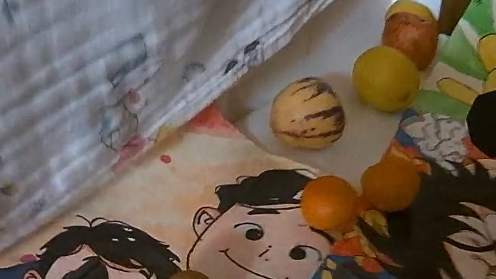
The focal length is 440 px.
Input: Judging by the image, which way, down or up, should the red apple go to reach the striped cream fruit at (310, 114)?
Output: down
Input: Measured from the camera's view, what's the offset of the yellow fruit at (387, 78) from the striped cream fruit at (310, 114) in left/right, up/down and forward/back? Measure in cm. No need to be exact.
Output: 8 cm to the right / 4 cm up / 5 cm forward
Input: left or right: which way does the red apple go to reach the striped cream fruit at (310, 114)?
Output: left
